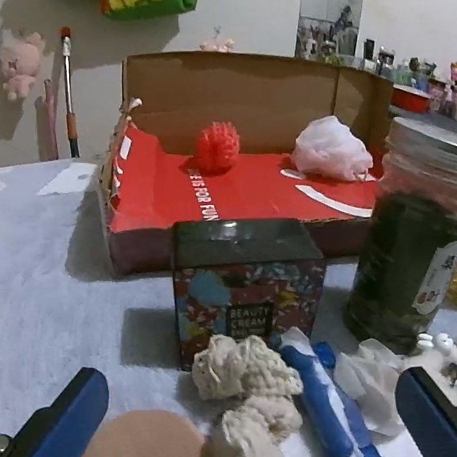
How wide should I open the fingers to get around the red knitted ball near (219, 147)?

About 0.048 m across.

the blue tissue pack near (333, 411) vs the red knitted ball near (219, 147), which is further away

Farther: the red knitted ball

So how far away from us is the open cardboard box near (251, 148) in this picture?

0.456 m or so.

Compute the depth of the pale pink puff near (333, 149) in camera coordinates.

Somewhere near 0.380 m.

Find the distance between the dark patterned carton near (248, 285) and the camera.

That's 0.149 m.

